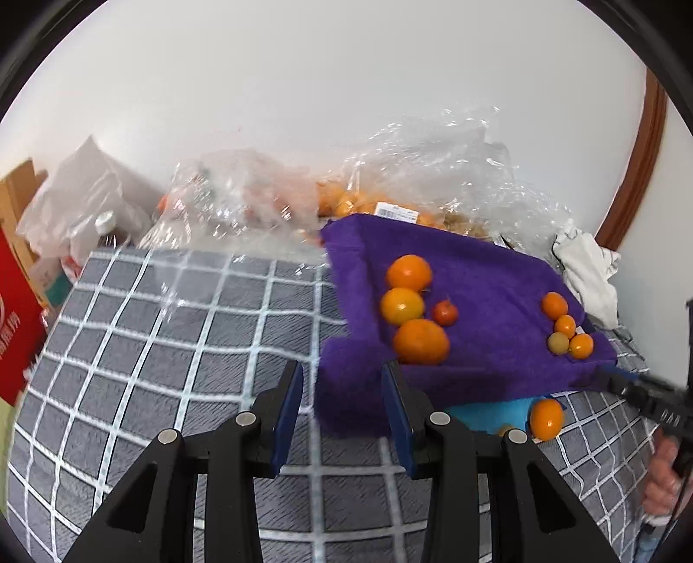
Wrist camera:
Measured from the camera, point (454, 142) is 344 mm away.
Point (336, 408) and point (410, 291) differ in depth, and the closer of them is point (336, 408).
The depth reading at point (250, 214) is 246 mm.
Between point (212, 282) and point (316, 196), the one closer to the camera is point (212, 282).
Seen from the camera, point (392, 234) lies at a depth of 301 mm.
